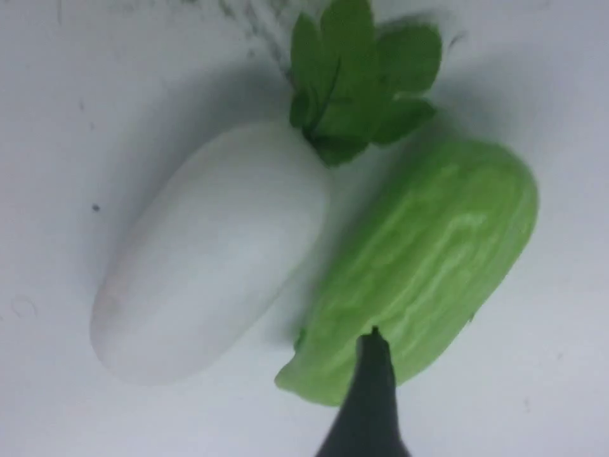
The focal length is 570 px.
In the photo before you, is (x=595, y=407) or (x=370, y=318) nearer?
(x=370, y=318)

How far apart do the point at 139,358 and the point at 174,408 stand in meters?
0.075

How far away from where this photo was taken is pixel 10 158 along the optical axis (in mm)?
242

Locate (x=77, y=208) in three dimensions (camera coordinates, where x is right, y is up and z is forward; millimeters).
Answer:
(-97, 8, 245)

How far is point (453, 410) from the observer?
25.3 centimetres

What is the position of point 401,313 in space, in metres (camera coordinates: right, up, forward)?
(0.033, -0.029, 0.195)

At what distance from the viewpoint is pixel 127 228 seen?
0.245m

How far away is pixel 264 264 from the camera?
192 mm

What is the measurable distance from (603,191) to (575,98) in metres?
0.037

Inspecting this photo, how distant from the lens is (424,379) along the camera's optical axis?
25.1 cm

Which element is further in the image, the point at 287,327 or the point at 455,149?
the point at 287,327

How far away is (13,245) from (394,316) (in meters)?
0.171

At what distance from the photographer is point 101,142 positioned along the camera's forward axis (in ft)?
0.773

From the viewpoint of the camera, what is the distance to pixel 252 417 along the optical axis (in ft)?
0.876

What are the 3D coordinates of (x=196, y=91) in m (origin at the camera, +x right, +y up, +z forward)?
(-0.042, 0.053, 0.225)

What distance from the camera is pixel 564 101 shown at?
0.692 feet

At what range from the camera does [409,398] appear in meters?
0.255

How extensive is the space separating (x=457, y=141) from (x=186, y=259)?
9.9 cm

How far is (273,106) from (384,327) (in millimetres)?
94

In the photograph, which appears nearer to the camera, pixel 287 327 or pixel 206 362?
pixel 206 362

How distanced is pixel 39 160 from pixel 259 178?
10.9cm
